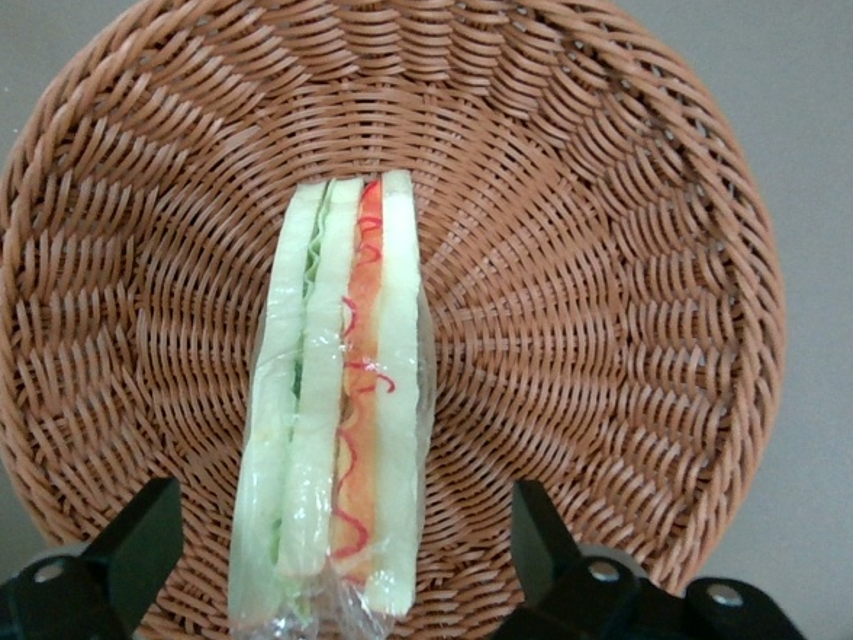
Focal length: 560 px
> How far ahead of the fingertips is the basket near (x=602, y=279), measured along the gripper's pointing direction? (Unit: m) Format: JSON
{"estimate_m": 0.080}
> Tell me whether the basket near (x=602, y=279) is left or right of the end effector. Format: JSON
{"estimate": "right"}
